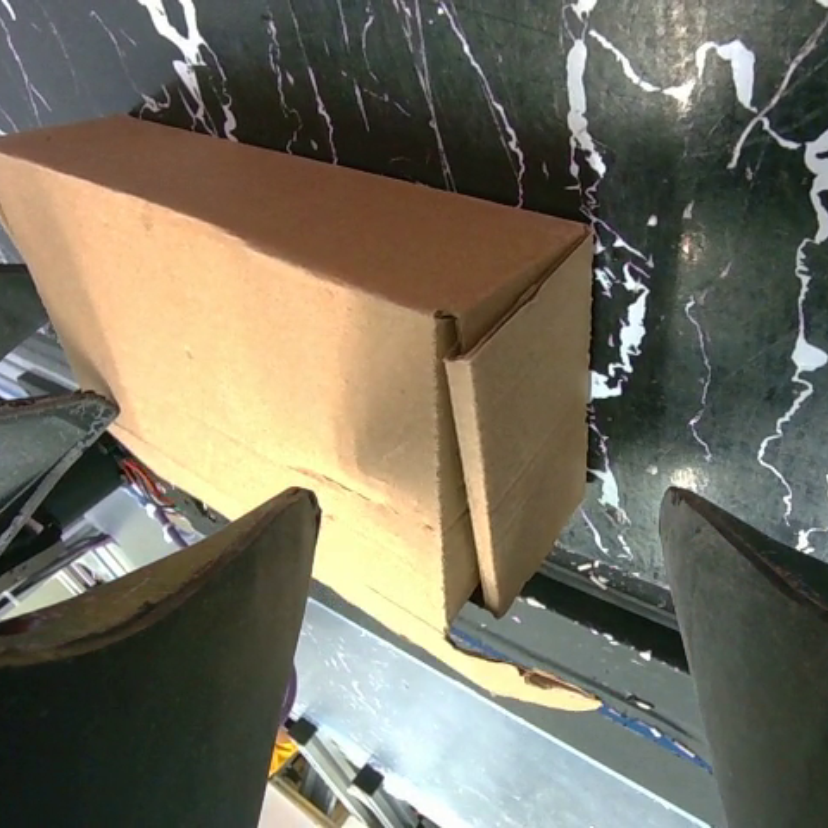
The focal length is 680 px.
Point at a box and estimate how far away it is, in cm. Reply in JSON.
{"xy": [366, 340], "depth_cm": 13.0}
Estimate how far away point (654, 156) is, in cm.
13.2
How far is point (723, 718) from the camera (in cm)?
11.0
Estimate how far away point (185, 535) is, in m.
0.547
